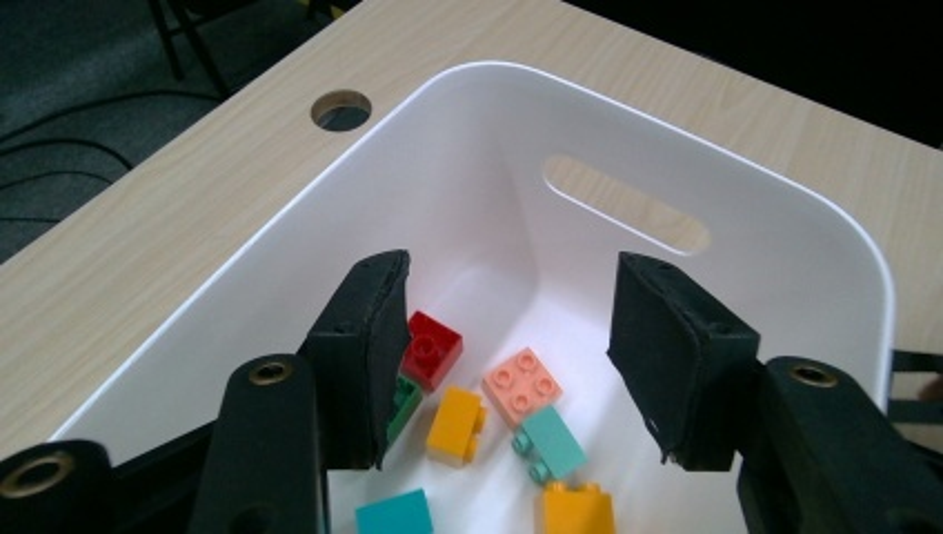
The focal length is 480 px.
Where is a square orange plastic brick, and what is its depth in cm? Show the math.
Location: (450, 441)
Edges: (445, 460), (470, 392)
Size in pixels = √((470 - 445)² + (460 - 392)²) = 72 px
True size ≈ 3.5 cm
Depth = focal length × true size / size in pixels = 480 × 3.5 / 72 = 23.3 cm
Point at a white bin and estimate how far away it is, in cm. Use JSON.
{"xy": [437, 190], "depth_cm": 23.8}
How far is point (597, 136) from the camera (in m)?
0.206
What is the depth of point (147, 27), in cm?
145.5
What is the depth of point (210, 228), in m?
0.330
